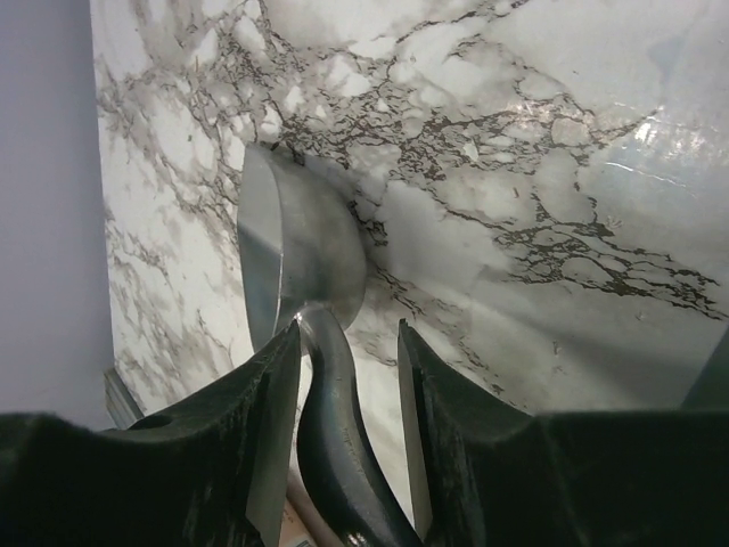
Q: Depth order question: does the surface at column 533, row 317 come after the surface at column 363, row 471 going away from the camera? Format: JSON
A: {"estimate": true}
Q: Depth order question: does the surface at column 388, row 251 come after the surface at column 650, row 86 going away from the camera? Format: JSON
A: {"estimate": true}
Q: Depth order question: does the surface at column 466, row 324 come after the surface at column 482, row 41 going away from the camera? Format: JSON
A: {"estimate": true}
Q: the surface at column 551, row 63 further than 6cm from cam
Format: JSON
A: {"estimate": true}
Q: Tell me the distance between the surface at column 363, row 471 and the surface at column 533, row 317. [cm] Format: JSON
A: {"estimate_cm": 8.7}
